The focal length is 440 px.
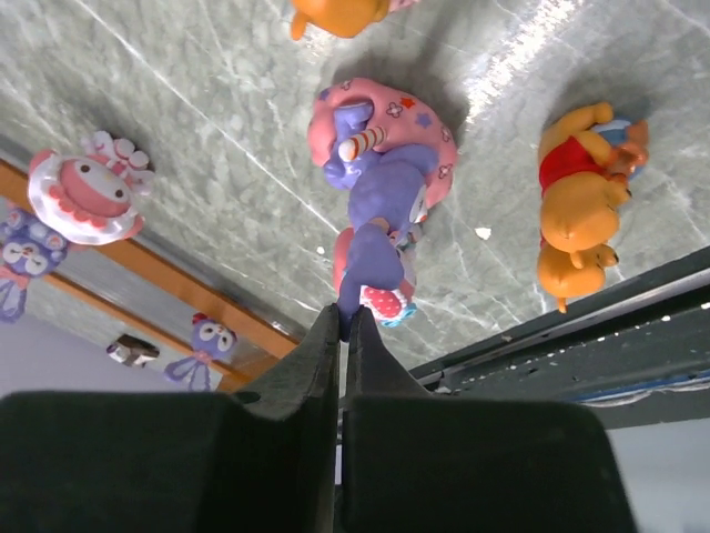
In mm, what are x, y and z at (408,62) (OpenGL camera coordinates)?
(17, 74, -160)

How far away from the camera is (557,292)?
0.166 metres

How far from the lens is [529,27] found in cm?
13.8

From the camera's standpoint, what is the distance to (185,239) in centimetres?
32.5

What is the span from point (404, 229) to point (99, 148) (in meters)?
0.188

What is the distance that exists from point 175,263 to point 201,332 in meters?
0.062

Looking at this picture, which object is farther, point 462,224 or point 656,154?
point 462,224

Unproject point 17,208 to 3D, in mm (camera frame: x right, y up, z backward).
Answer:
(-248, 40, -308)

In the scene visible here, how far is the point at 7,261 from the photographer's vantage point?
1.051 ft

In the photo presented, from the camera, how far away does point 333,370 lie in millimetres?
93

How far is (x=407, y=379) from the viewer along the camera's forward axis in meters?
0.085

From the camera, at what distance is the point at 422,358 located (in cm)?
37.2

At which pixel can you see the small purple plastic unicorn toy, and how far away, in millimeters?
(377, 210), 150 millimeters

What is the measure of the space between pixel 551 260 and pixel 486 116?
0.061m

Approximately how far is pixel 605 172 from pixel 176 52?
0.178m

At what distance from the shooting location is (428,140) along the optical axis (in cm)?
16.5

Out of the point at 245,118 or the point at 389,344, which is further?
the point at 389,344

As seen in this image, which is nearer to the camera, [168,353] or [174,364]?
[174,364]
